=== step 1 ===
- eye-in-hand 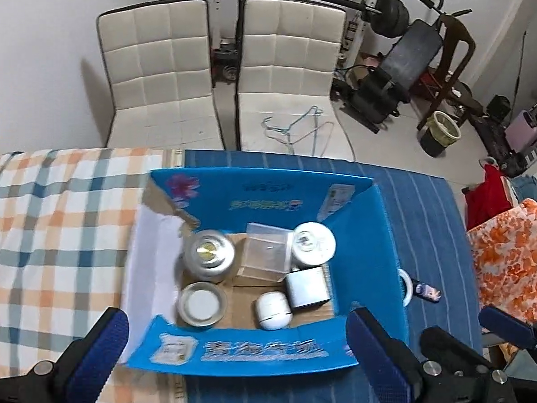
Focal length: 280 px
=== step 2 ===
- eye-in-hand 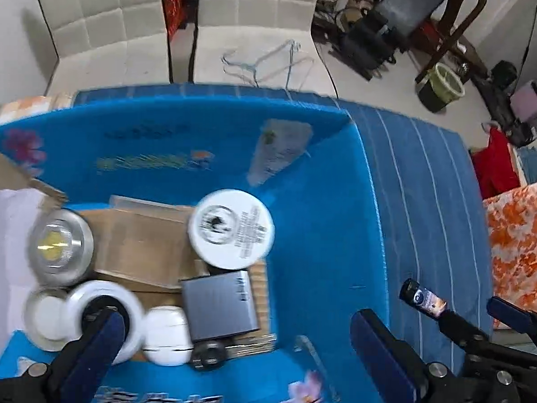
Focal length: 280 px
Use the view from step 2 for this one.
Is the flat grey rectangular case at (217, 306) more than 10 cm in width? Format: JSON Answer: {"estimate": false}
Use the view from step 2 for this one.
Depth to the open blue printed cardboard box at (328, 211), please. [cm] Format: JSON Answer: {"estimate_cm": 20.3}
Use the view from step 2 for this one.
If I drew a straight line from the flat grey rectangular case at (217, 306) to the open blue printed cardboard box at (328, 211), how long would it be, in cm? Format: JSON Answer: {"estimate_cm": 11.5}
